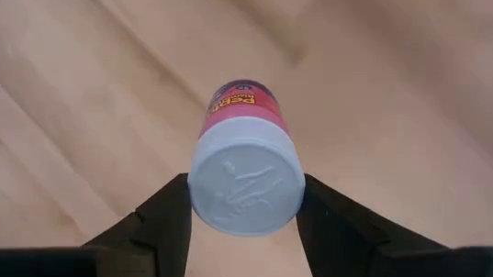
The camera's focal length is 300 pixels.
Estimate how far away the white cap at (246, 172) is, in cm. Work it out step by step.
True size ~ 3.8 cm
Endpoints: (246, 116), (246, 235)
Size in the image = 235 - 116 = 119 px
Distance = focal length * true size / size in the image = 300 * 3.8 / 119 = 9.6 cm
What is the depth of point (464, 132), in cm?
19.7
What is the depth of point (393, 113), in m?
0.207
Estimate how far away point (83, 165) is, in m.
0.291
